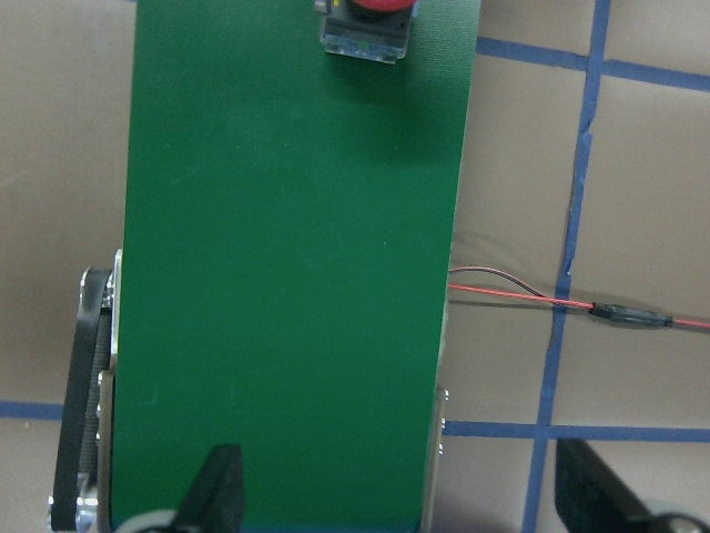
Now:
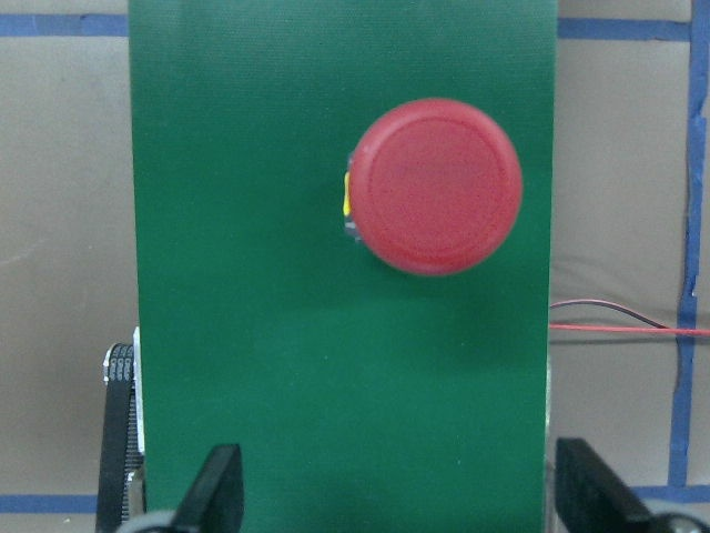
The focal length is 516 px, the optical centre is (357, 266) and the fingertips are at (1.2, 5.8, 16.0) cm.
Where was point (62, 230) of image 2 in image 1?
[43, 165]
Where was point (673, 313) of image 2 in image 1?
[552, 287]
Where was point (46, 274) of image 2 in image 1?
[24, 204]
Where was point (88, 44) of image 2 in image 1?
[84, 2]
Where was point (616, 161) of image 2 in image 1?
[519, 160]
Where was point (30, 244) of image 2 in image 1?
[12, 175]
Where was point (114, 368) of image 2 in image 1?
[87, 296]
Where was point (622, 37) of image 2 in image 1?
[534, 60]
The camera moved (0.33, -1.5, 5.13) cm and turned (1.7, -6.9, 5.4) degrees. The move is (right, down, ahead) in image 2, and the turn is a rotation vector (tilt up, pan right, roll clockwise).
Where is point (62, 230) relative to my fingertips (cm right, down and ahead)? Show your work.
Match in image 1: (43, 165)
Lens distortion: small
Without the rotation = (43, 165) rotated by (-1.7, 6.9, -5.4) degrees = (117, 212)
Disparity in x = 117 - 62 = 55 px
Pixels from centre = 117 - 357 = -240 px
Depth = (focal length * move right - pixels from centre * move ahead) / disparity = (516 * 0.33 - (-240) * 5.13) / 55 = (170.28 - (-1231.2)) / 55 = 1401.48 / 55 = 25.5 cm
Right of the camera = (x - centre x) * depth / focal length = (62 - 357) * 25.5 / 516 = -14.6 cm
Down from the camera = (y - centre y) * depth / focal length = (230 - 266) * 25.5 / 516 = -1.8 cm
Offset = (right, down, depth) - fingertips = (-14.6, -1.8, 25.5) - (1.2, 5.8, 16.0) = (-15.8, -7.6, 9.5) cm
Is that point where the fingertips would close? no
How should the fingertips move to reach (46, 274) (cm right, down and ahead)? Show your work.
Match in image 1: (24, 204)
Lens distortion: small
Without the rotation = (24, 204) rotated by (-1.7, 6.9, -5.4) degrees = (103, 250)
Disparity in x = 103 - 46 = 57 px
Pixels from centre = 103 - 357 = -254 px
Depth = (focal length * move right - pixels from centre * move ahead) / disparity = (516 * 0.33 - (-254) * 5.13) / 57 = (170.28 - (-1303.02)) / 57 = 1473.3 / 57 = 25.8 cm
Right of the camera = (x - centre x) * depth / focal length = (46 - 357) * 25.8 / 516 = -15.6 cm
Down from the camera = (y - centre y) * depth / focal length = (274 - 266) * 25.8 / 516 = 0.4 cm
Offset = (right, down, depth) - fingertips = (-15.6, 0.4, 25.8) - (1.2, 5.8, 16.0) = (-16.8, -5.4, 9.8) cm
Is that point where the fingertips would close? no
